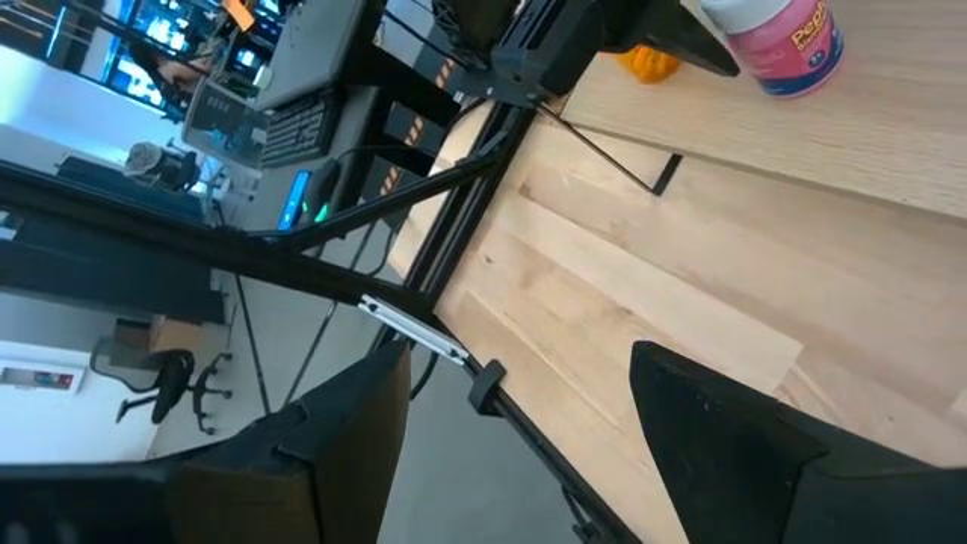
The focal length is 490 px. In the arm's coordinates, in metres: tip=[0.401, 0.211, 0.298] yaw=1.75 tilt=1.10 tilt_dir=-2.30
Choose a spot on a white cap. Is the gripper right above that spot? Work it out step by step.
White cap: at (741, 23)
Going straight down, the gripper lands at: (891, 445)
Error right in the picture ≈ 0.037 m (measured in the arm's xy plane; from this camera angle, the point appears left of the landing spot)
Error up in the picture ≈ 0.157 m
Picture right, in the arm's axes = (cos(yaw), sin(yaw)) = (cos(1.75), sin(1.75)) = (-0.178, 0.984)
Picture up, in the arm's axes = (-sin(yaw), cos(yaw)) = (-0.984, -0.178)
Move = error right * picture right + error up * picture up = 0.037 * (-0.178, 0.984) + 0.157 * (-0.984, -0.178) = (-0.161, 0.008) m
New position = tip + move = (0.401, 0.211) + (-0.161, 0.008) = (0.240, 0.219) m
Distance to move = sqrt((-0.161)^2 + 0.008^2) = 0.161 m
Lined up (within 0.02 m)? 0.161 >= 0.02, so no
